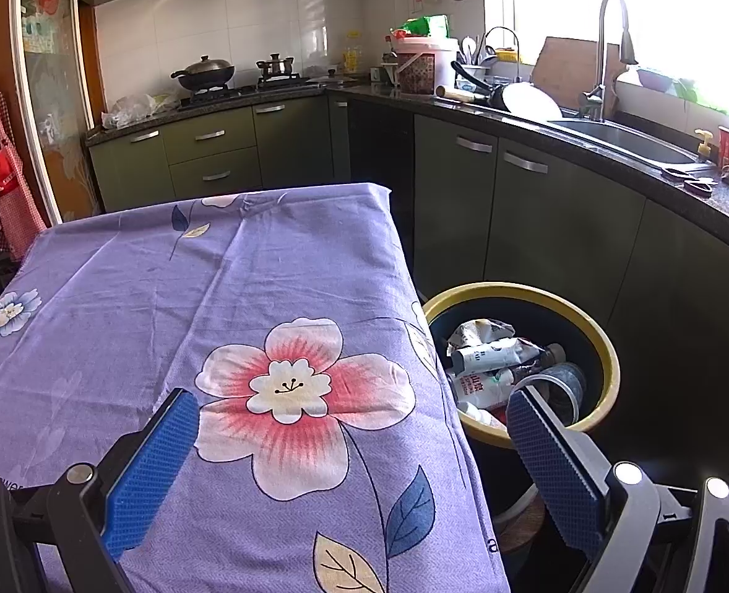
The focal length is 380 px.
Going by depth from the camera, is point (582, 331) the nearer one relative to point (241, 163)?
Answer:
Yes
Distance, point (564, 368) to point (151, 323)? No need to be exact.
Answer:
17 in
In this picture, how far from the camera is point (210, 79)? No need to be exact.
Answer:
66 in
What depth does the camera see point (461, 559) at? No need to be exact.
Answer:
7 in
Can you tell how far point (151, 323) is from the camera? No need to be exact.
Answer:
14 in
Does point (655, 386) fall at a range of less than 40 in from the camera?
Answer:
Yes
